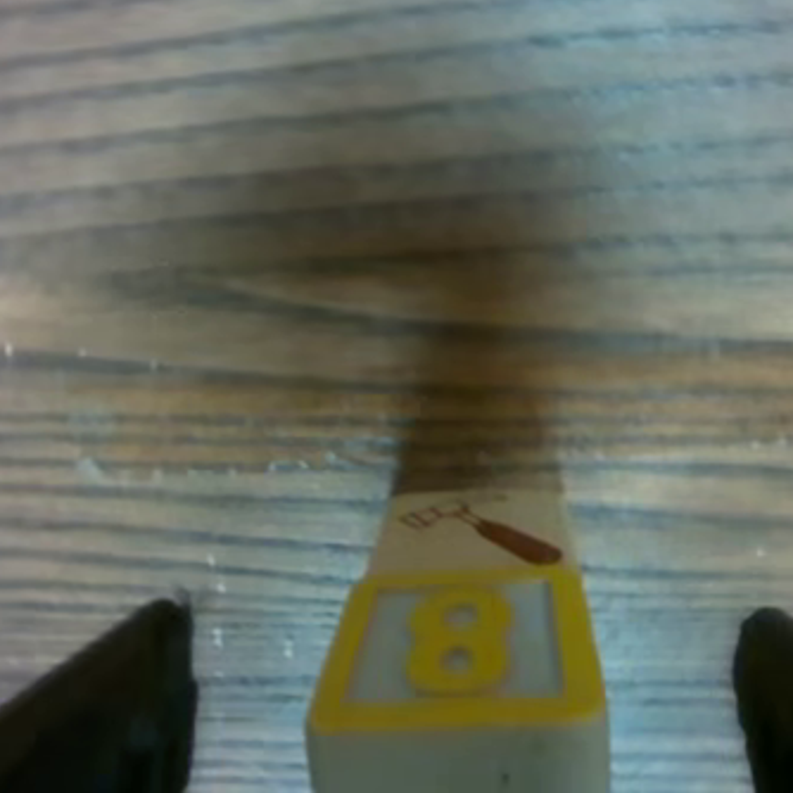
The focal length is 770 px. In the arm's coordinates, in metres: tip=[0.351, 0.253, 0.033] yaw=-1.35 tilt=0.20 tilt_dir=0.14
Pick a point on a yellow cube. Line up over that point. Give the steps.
Yellow cube: at (461, 701)
Spot straight below the gripper: (482, 645)
Gap right in the image ≈ -0.003 m
Gap up in the image ≈ 0.007 m, after correcting for the viewing angle (in raw pixels, the point is below the landing spot)
Image right, in the arm's axes = (cos(yaw), sin(yaw)) = (cos(-1.35), sin(-1.35)) = (0.219, -0.976)
Image up, in the arm's axes = (-sin(yaw), cos(yaw)) = (0.976, 0.219)
Move = gap right × image right + gap up × image up = -0.003 × (0.219, -0.976) + 0.007 × (0.976, 0.219) = (0.006, 0.004) m
New position = tip + move = (0.351, 0.253) + (0.006, 0.004) = (0.357, 0.257) m
Length of the move = √(0.006² + 0.004²) = 0.007 m
Lined up already (within 0.02 m)? 0.007 < 0.02, so yes
